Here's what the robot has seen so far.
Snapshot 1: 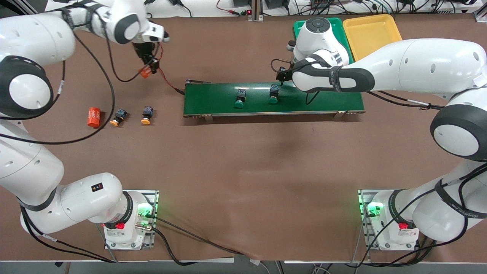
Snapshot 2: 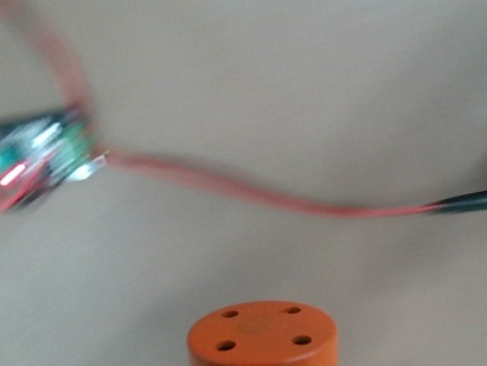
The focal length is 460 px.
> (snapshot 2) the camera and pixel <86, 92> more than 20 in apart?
no
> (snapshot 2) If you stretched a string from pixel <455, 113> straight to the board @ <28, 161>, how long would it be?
Around 9.0 in, point to point.
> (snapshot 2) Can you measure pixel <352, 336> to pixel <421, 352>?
roughly 1.8 in
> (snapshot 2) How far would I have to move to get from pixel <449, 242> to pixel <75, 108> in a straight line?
Close to 8.7 in.
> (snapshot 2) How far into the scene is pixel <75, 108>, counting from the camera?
Pixel <75, 108> sits about 10.2 in away.
